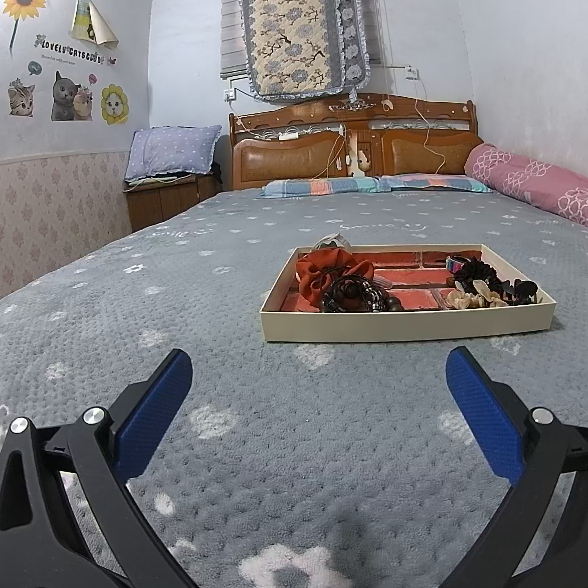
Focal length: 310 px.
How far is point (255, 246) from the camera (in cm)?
69.2
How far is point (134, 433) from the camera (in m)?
0.060
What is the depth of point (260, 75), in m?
1.852
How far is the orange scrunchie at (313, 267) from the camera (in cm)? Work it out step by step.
Actual size: about 8.1 cm
Opposite edges: (299, 288), (354, 259)
Apparent size = sqrt((354 - 299)^2 + (288 - 259)^2) = 62 px
Depth = focal length * actual size / apparent size = 310 * 8.1 / 62 = 40.5 cm
